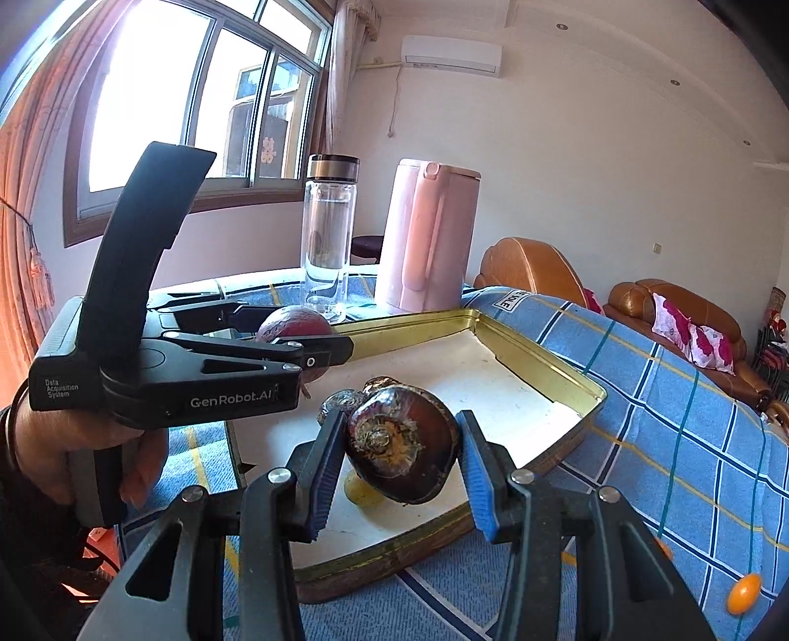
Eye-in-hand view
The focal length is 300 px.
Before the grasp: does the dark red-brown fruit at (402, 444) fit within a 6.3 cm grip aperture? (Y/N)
Y.
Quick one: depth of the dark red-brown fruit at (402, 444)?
9.8 cm.
